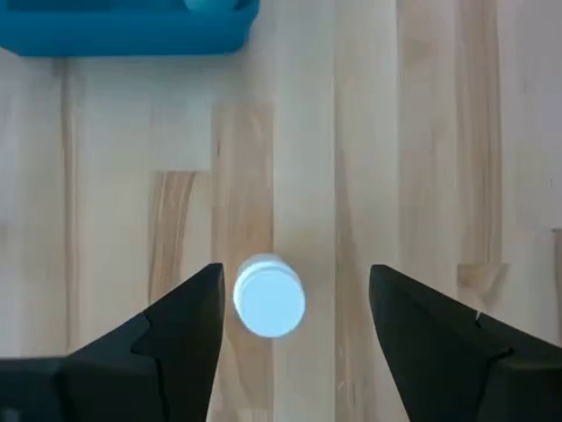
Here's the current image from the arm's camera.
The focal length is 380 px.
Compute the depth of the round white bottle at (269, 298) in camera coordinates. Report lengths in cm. about 20.0 cm
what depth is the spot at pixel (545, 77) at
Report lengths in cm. about 29.4 cm
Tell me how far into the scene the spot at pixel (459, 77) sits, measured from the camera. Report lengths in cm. about 28.7 cm
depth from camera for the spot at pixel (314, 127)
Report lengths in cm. about 27.5 cm
